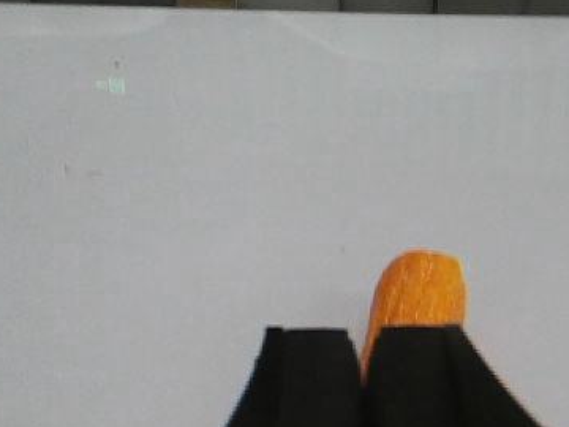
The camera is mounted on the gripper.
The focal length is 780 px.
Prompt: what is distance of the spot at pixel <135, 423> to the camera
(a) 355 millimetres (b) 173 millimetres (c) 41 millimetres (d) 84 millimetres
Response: a

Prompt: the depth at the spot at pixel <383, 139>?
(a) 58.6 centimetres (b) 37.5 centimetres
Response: a

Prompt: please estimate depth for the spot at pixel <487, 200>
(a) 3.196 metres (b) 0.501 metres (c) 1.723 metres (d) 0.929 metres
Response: b

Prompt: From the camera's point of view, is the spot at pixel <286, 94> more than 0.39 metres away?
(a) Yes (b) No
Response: a

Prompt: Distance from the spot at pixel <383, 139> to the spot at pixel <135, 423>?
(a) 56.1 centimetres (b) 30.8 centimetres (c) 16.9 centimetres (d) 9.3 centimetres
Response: b

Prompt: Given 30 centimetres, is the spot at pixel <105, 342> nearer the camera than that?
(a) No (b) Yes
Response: a

